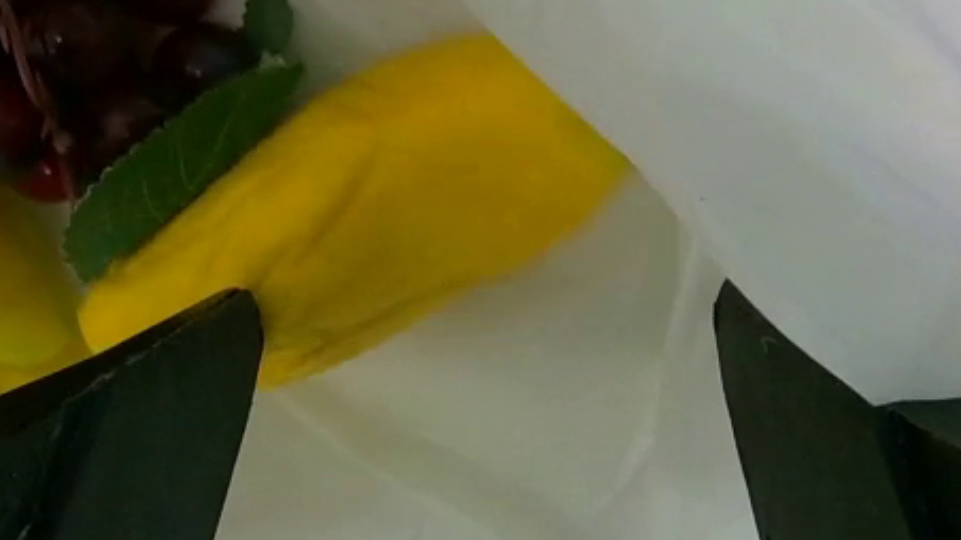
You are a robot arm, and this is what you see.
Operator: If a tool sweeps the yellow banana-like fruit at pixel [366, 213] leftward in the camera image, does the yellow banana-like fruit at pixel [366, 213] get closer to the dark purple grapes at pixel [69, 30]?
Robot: yes
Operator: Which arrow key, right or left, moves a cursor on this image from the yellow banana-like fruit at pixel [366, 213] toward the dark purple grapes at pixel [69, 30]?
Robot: left
